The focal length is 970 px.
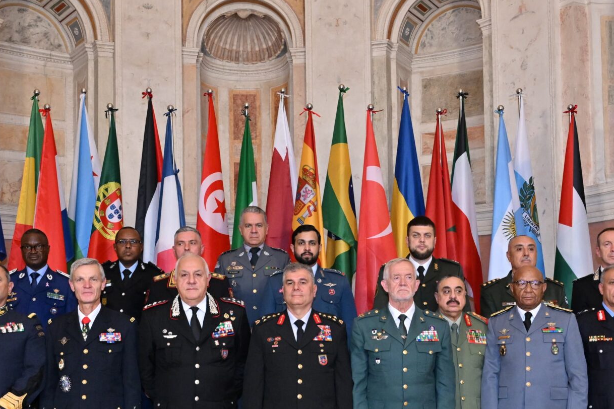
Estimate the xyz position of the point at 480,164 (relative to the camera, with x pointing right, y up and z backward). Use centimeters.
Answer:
(168, 38, -949)

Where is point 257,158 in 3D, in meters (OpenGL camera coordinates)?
(-0.52, 0.47, -10.09)

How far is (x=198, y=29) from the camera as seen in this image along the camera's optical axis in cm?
964

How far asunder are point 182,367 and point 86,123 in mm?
3639

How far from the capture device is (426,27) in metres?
9.92

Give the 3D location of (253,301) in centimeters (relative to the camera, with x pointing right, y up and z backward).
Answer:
(-31, -57, -562)

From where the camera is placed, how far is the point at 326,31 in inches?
376

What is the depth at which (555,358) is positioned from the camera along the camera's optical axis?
473 centimetres

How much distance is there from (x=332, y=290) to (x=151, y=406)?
1246 millimetres

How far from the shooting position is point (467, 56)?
9.78m

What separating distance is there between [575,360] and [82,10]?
20.9 ft

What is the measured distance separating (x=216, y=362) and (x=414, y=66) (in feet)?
19.6

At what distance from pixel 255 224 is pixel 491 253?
216cm

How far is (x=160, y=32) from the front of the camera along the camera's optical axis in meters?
9.47

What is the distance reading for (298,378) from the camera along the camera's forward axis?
14.9 feet

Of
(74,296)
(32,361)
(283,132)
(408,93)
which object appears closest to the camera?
(32,361)

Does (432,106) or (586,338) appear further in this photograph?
(432,106)

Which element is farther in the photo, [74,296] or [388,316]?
[74,296]

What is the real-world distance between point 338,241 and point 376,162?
27.1 inches

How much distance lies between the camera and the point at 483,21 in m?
9.12

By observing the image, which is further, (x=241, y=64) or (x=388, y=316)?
(x=241, y=64)

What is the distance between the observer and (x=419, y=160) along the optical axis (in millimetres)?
8446

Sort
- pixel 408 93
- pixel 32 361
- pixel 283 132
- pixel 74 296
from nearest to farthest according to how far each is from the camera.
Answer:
pixel 32 361
pixel 74 296
pixel 283 132
pixel 408 93
